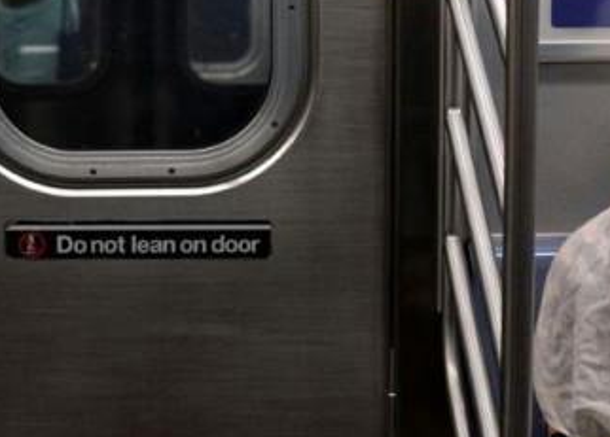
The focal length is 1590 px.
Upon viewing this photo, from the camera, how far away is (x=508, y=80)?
2.06m

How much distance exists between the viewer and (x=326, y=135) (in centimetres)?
286

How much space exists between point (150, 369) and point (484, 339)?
2.06 feet

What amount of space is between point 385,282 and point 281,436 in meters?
0.34

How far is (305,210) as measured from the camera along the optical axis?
2.87 meters

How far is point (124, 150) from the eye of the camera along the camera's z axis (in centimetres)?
287

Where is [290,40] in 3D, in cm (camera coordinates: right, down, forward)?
(-3, -32, 284)

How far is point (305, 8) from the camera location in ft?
9.30

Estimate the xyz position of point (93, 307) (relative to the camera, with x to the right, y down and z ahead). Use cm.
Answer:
(-38, 16, 287)

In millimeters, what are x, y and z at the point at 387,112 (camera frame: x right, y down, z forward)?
(148, -190, 2856)

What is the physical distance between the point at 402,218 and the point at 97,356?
0.61 metres

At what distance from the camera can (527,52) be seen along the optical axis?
2059mm

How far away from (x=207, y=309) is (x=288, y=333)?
0.15 m

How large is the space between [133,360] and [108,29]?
0.60 metres

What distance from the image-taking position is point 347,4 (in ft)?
9.27

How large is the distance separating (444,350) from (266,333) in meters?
0.32

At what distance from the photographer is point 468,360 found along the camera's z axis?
2663mm

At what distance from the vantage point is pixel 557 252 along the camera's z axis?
285 cm
